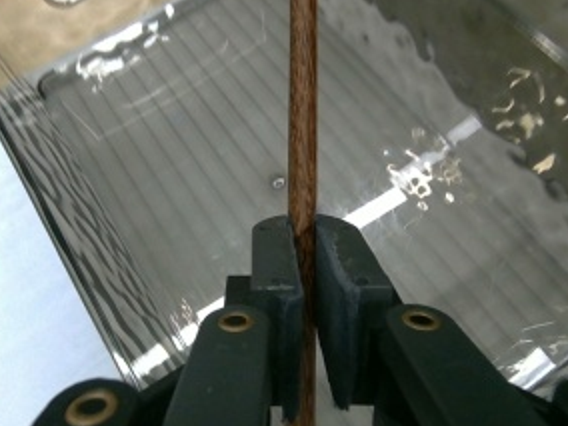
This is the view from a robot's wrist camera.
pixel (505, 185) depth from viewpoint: 19.4 centimetres.
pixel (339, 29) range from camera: 22.7 centimetres.
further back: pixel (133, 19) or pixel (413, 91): Pixel (133, 19).
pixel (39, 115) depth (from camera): 20.4 centimetres.
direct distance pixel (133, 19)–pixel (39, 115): 8.0 centimetres.
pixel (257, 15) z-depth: 24.1 centimetres.
